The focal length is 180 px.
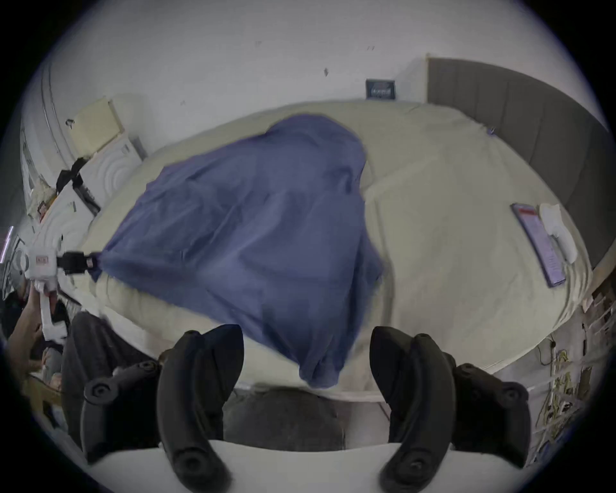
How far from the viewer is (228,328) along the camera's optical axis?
3.53 inches

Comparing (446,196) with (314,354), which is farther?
(446,196)

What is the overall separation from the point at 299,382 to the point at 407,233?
0.188 metres

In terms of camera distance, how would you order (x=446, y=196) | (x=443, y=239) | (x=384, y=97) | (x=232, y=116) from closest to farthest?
(x=443, y=239) < (x=446, y=196) < (x=384, y=97) < (x=232, y=116)

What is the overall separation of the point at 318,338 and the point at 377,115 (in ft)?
2.036

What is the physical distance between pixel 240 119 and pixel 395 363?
1.181 meters

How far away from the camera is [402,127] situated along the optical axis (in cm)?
36.1

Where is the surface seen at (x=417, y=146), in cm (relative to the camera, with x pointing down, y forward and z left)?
(-20.6, 29.4, -22.5)

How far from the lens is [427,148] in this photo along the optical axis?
287mm

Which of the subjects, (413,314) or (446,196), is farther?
(446,196)

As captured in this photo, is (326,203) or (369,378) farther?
(326,203)

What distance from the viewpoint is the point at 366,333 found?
5.65 inches

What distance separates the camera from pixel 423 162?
10.28 inches

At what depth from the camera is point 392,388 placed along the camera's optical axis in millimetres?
66

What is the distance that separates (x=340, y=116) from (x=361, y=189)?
42.3cm

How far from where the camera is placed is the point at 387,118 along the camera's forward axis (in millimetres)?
418

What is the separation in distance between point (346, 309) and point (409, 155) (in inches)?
11.91

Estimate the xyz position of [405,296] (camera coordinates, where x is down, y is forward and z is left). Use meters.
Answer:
(0.045, 0.146, -0.088)

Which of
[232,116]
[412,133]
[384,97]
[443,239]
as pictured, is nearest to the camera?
[443,239]

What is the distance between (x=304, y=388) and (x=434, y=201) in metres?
0.268

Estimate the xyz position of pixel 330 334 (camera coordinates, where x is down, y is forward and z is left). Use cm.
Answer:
(7.3, 14.1, -1.9)

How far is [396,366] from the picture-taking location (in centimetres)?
6.9

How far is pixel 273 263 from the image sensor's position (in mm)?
189
